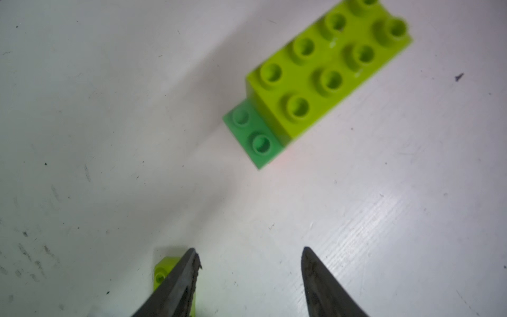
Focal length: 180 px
I need to point straight at the lime oblong brick at [300, 83]. How much left/right, how much up/down?
right 1.9 centimetres, then up 8.0 centimetres
up or down in the picture so the gripper points at the green square at [254, 135]
up
Along the approach axis only, how far from the fingertips to the lime oblong brick at [300, 83]?
1.3 centimetres
If we only count the gripper's forward direction, how far is the green square at [254, 135] from the fingertips?
1.9 centimetres
